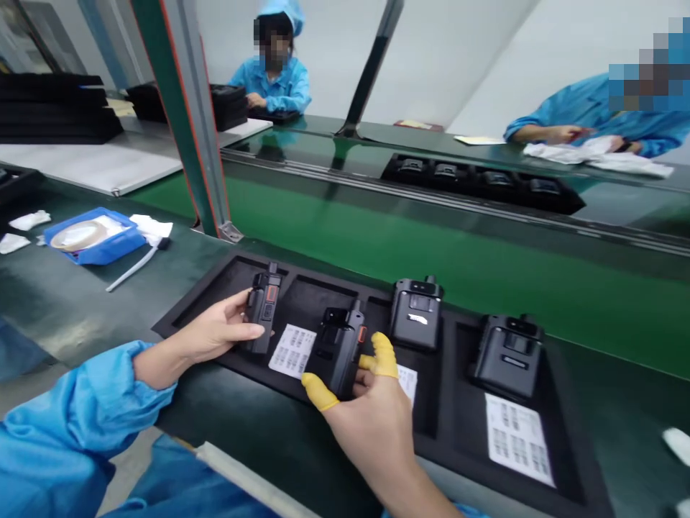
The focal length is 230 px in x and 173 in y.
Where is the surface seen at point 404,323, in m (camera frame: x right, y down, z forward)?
(0.074, 0.116, 0.361)

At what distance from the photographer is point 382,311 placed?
0.39 m

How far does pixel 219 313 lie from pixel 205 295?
0.10 metres

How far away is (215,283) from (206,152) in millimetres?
259

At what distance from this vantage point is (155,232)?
0.39 metres

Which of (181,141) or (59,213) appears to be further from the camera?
(59,213)

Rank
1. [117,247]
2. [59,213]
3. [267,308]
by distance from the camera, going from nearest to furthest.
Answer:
[267,308] → [117,247] → [59,213]

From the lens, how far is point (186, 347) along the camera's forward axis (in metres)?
0.20

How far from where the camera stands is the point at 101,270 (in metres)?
0.31

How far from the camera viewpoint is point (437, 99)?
2.31 m

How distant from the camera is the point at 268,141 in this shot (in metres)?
1.48

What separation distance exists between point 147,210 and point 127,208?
54mm

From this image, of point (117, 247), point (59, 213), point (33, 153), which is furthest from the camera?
point (33, 153)

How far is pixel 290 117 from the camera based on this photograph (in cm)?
110.3

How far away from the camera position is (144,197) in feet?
1.60

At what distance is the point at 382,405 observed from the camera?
0.22m

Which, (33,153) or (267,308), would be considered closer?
(267,308)

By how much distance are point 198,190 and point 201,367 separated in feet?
1.17

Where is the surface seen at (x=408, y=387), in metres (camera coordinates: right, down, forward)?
(0.071, 0.209, 0.324)

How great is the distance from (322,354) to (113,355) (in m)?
0.23

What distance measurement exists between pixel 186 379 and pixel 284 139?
1857 mm

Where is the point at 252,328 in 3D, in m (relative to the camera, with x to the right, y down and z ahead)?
(-0.090, 0.094, 0.218)

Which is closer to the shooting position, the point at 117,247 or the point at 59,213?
the point at 117,247
